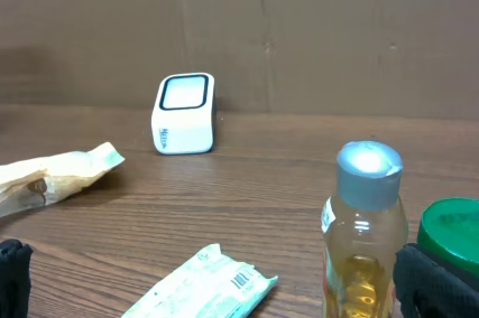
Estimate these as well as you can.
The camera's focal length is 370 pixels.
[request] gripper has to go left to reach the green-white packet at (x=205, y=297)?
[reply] yes
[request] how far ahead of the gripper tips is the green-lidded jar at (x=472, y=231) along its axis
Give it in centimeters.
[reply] approx. 11.3 cm
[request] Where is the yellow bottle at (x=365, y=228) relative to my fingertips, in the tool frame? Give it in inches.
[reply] right: 2.8 in, down: 1.9 in, forward: 2.8 in
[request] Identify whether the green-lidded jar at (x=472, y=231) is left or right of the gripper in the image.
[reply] right
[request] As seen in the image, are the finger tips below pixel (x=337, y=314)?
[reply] no
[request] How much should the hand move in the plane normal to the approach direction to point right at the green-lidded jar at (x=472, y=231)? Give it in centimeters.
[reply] right: 16.2 cm, down: 8.7 cm
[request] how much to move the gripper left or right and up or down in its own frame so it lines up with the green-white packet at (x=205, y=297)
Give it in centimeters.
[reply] left: 1.3 cm, down: 16.4 cm
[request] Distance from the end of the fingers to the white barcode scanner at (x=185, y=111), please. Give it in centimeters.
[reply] approx. 44.2 cm
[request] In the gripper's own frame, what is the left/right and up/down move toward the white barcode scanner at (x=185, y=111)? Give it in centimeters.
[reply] left: 5.5 cm, down: 12.8 cm
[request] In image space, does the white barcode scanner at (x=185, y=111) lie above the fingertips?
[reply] yes
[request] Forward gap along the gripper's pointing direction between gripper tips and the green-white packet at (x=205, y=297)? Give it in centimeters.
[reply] approx. 12.8 cm
